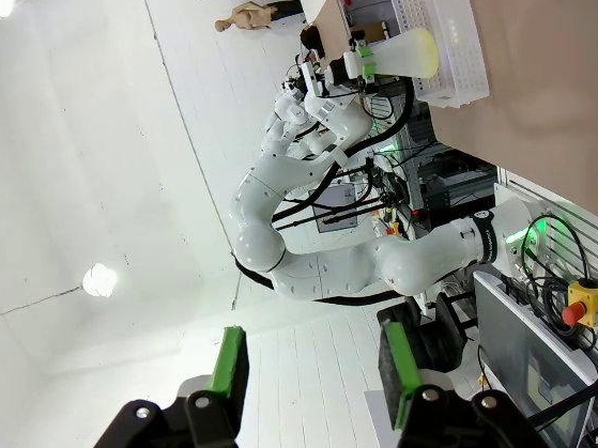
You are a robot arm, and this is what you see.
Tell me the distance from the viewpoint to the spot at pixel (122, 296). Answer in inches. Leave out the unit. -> 203
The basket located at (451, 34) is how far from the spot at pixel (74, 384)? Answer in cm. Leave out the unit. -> 467
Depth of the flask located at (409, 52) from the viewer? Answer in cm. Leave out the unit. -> 67
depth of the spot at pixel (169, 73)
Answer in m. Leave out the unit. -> 4.29
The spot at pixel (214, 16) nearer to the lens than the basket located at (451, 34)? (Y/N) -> N
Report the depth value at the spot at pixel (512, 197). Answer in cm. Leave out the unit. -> 87
